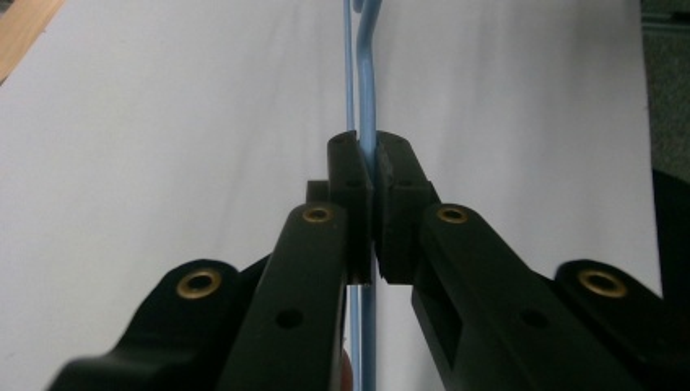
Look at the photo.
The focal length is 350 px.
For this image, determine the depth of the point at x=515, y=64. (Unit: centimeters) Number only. 25.2
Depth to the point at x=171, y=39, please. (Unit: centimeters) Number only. 30.6
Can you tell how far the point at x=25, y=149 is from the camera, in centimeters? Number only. 27.6
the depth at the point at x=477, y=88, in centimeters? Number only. 24.8
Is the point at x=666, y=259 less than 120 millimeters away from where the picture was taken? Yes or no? no
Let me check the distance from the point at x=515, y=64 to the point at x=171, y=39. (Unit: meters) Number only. 0.282
